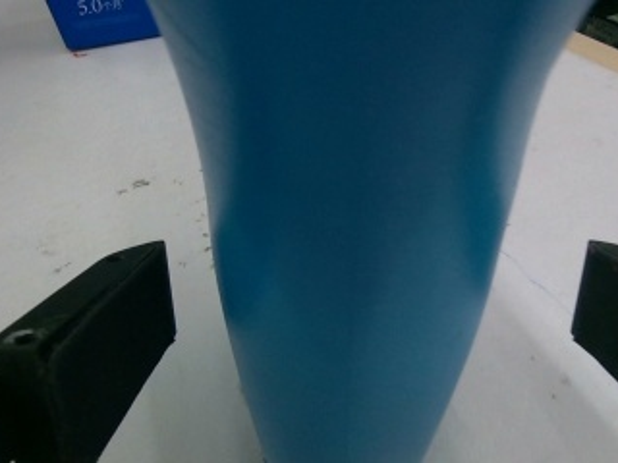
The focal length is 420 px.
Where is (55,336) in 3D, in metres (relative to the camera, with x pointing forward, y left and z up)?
(0.061, 0.036, -0.015)

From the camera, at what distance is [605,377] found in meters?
0.142

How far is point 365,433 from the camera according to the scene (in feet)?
0.263

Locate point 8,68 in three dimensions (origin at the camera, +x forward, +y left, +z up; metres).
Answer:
(0.331, 0.228, 0.124)

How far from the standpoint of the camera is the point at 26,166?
0.242 meters

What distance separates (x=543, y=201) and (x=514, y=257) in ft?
0.151

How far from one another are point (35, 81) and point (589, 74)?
16.06 inches

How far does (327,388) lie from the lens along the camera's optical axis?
0.074 meters

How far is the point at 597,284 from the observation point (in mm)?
82

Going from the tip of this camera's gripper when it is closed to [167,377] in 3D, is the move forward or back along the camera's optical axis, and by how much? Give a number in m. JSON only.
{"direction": "forward", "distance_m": 0.040}

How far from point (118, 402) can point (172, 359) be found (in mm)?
85

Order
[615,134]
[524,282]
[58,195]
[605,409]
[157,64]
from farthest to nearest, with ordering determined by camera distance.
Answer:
[157,64] > [615,134] > [58,195] > [524,282] > [605,409]

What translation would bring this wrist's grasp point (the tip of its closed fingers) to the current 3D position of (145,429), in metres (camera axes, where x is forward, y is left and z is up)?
(0.028, 0.068, -0.058)

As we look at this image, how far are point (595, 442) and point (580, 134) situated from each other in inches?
7.45

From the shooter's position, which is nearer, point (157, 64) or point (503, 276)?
point (503, 276)

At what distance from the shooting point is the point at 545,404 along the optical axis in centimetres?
13.7

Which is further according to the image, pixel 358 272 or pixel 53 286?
pixel 53 286

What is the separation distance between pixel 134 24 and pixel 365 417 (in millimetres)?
375

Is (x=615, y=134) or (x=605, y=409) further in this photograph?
(x=615, y=134)

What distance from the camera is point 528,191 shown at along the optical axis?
211 mm

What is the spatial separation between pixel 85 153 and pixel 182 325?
141 millimetres

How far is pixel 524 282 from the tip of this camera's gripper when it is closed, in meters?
0.098

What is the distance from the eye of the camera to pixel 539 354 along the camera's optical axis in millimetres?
149

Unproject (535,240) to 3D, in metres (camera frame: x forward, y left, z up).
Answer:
(0.188, -0.105, -0.004)

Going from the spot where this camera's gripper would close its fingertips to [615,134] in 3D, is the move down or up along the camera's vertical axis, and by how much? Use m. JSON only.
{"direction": "up", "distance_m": 0.066}

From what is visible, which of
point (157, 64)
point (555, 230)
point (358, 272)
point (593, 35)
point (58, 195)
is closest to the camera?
point (358, 272)

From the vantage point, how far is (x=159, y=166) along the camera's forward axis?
9.34 inches
